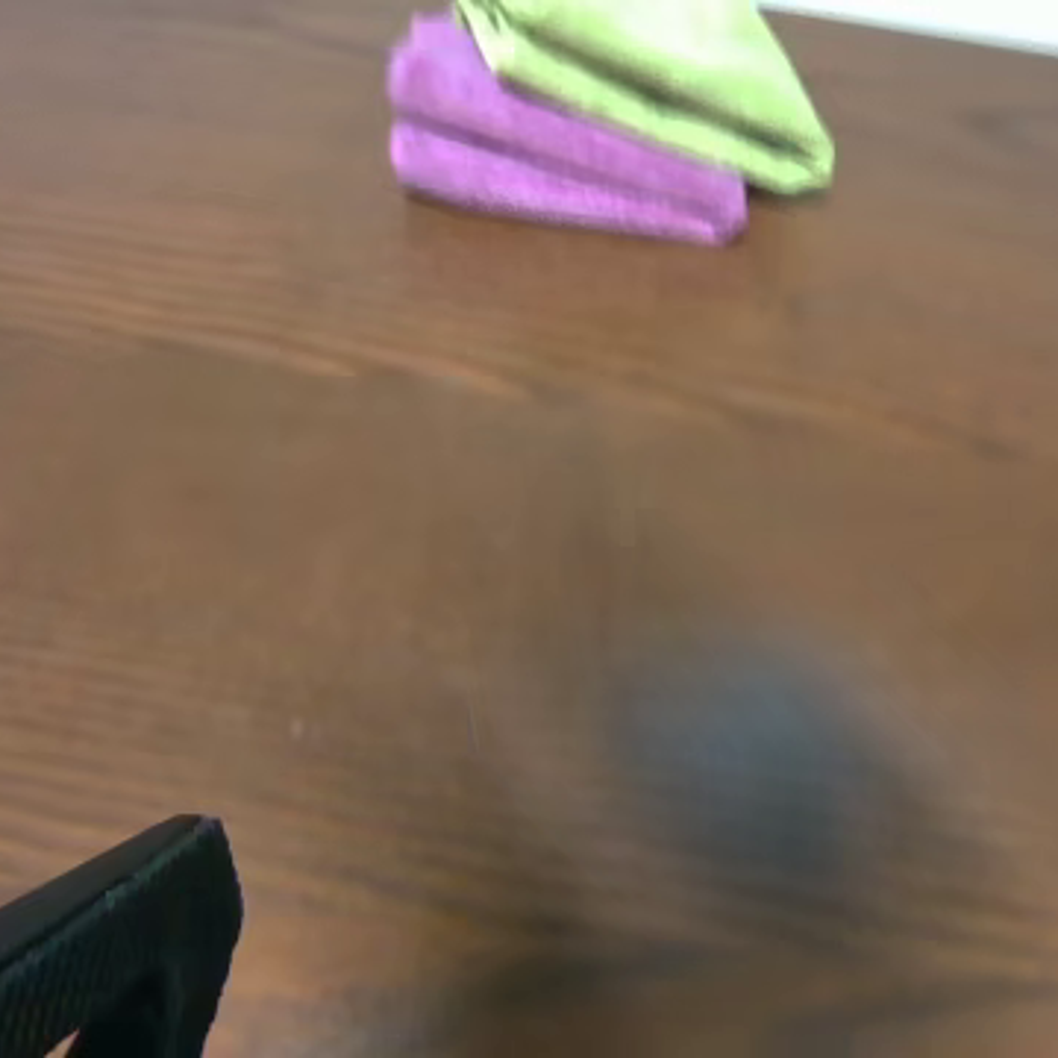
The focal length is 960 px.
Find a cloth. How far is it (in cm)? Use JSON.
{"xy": [489, 148], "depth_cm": 37.8}
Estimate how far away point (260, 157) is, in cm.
40.6
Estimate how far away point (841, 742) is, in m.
0.272
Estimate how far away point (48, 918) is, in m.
0.071
